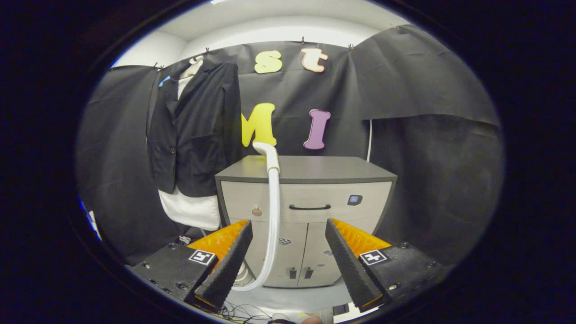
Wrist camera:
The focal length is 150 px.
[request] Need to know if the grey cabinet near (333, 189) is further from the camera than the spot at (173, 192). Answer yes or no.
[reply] No
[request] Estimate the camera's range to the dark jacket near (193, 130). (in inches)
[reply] The dark jacket near (193, 130) sits about 16.1 in away.
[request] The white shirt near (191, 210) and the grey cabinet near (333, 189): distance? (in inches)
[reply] Approximately 20.4 in.
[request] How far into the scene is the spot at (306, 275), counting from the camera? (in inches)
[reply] Around 20.9 in.
